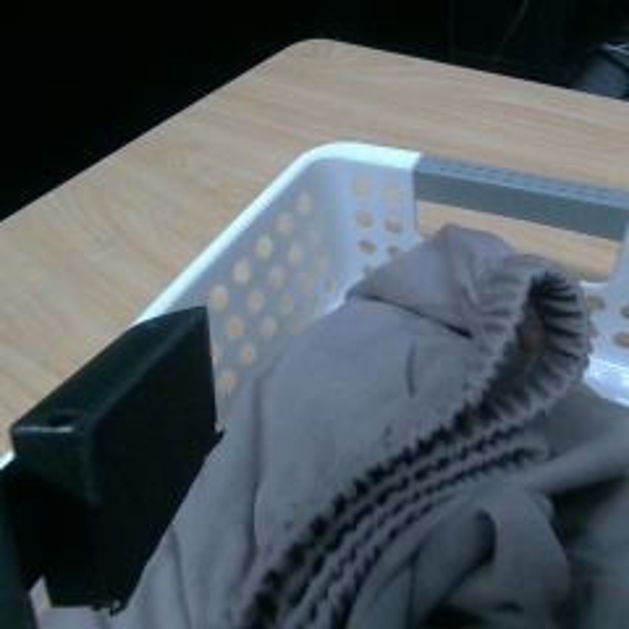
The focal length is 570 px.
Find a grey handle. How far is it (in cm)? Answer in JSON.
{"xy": [543, 200], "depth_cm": 19.9}
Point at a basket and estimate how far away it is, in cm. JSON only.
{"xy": [331, 221], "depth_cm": 24.3}
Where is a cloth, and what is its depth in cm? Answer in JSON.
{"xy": [420, 425], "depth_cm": 13.3}
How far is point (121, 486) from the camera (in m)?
0.068
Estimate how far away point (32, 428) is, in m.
0.061
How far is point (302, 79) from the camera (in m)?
0.445
